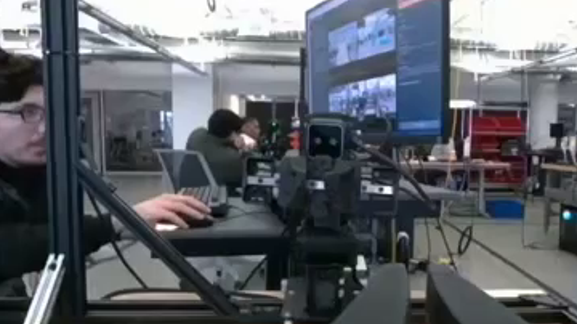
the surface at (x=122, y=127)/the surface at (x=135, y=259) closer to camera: the surface at (x=135, y=259)
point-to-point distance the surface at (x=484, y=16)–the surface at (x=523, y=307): 15.7 feet
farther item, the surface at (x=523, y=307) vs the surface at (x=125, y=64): the surface at (x=125, y=64)
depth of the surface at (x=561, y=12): 15.9 feet
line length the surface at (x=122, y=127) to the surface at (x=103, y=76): 1.6 feet
